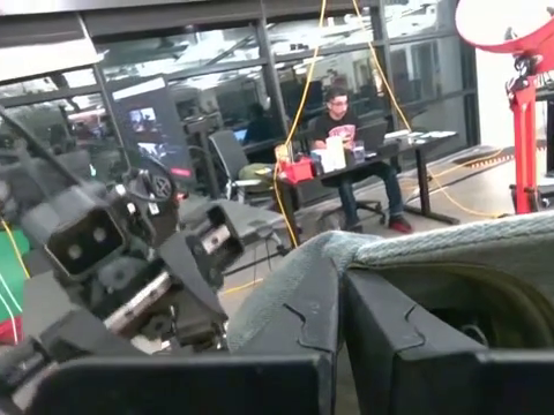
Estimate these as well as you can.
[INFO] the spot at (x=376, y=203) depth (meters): 3.9
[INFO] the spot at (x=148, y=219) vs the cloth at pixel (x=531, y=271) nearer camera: cloth at pixel (x=531, y=271)
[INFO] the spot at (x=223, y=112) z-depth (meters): 4.1
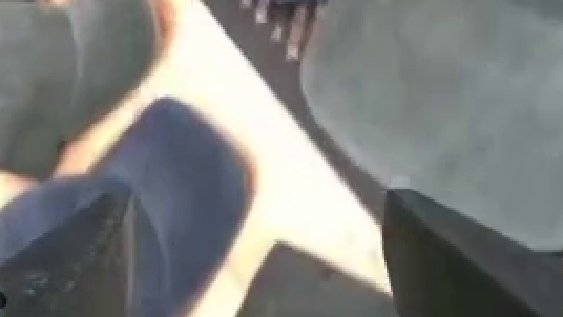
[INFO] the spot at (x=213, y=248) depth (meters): 0.5
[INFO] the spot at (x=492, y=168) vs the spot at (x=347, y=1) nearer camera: spot at (x=492, y=168)
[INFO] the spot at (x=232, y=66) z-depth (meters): 0.6
